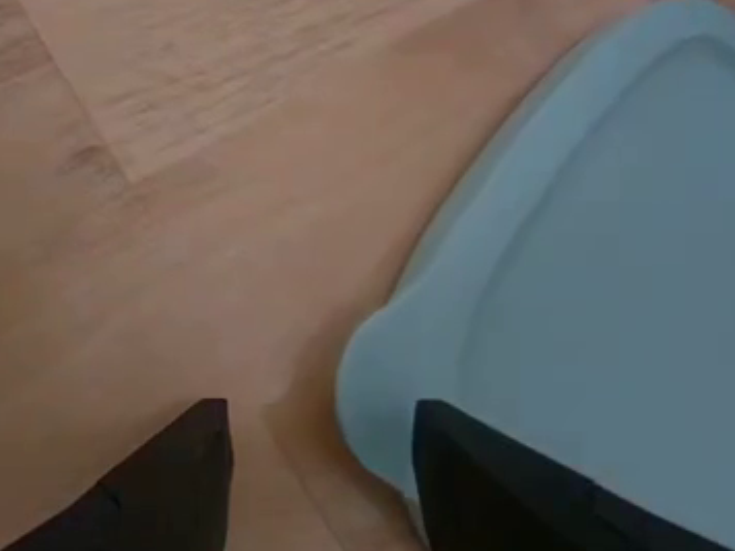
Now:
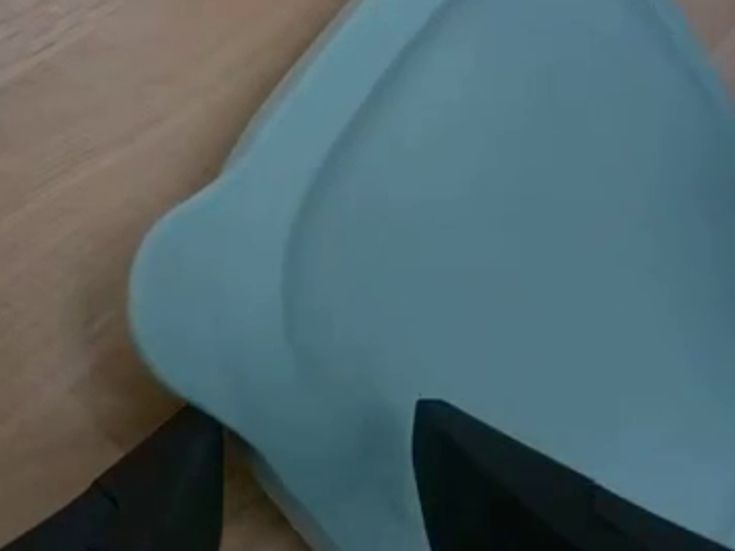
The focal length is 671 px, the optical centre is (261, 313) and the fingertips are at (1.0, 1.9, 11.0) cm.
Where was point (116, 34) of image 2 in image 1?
[324, 95]
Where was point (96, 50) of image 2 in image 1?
[306, 109]
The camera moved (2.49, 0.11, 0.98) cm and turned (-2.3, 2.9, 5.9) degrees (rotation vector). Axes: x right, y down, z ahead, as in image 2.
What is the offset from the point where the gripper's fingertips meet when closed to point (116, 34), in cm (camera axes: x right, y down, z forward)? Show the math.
In image 1: (324, 95)
Lens distortion: small
Without the rotation = (324, 95) rotated by (2.3, -2.9, -5.9) degrees = (266, 62)
Shift in x = 266 − 116 = 150 px
Pixels from centre = 266 − 261 = 5 px
Depth = (focal length × move right − pixels from centre × move ahead) ÷ shift = (671 × 2.49 − 5 × 0.98) ÷ 150 = (1670.79 − 4.9) ÷ 150 = 1665.89 ÷ 150 = 11.1 cm
Right of the camera = (x − centre x) × depth ÷ focal length = (116 − 261) × 11.1 ÷ 671 = -2.4 cm
Down from the camera = (y − centre y) × depth ÷ focal length = (34 − 313) × 11.1 ÷ 671 = -4.6 cm
Offset = (right, down, depth) − fingertips = (-2.4, -4.6, 11.1) − (1.0, 1.9, 11.0) = (-3.4, -6.5, 0.1) cm
Between the fingers? no
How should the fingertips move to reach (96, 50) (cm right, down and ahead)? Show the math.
In image 1: (306, 109)
Lens distortion: small
Without the rotation = (306, 109) rotated by (2.3, -2.9, -5.9) degrees = (250, 78)
Shift in x = 250 − 96 = 154 px
Pixels from centre = 250 − 261 = -11 px
Depth = (focal length × move right − pixels from centre × move ahead) ÷ shift = (671 × 2.49 − (-11) × 0.98) ÷ 154 = (1670.79 − (-10.78)) ÷ 154 = 1681.57 ÷ 154 = 10.9 cm
Right of the camera = (x − centre x) × depth ÷ focal length = (96 − 261) × 10.9 ÷ 671 = -2.7 cm
Down from the camera = (y − centre y) × depth ÷ focal length = (50 − 313) × 10.9 ÷ 671 = -4.3 cm
Offset = (right, down, depth) − fingertips = (-2.7, -4.3, 10.9) − (1.0, 1.9, 11.0) = (-3.7, -6.2, -0.1) cm
Between the fingers? no
